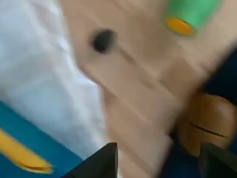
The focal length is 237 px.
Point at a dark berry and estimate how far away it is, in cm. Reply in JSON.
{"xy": [102, 40], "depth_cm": 24.5}
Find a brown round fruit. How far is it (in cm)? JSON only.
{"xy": [209, 123], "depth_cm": 22.7}
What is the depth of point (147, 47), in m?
0.261
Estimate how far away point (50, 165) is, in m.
0.215
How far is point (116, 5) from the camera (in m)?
0.256
